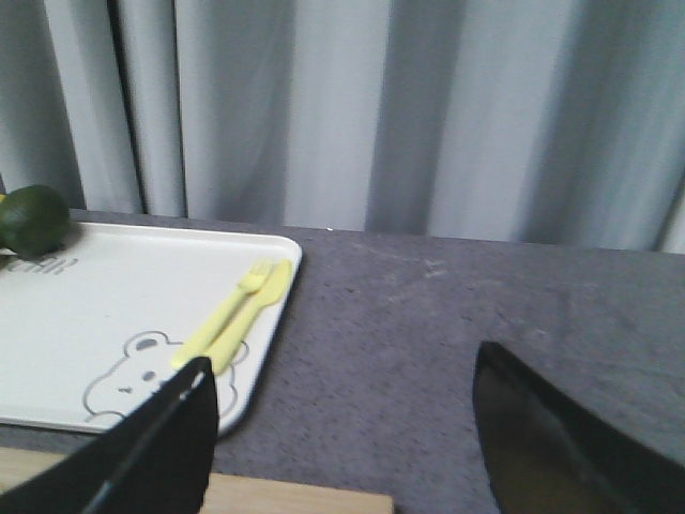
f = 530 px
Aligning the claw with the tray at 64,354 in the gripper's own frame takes 230mm left and 166mm down.
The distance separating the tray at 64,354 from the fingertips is 396mm.
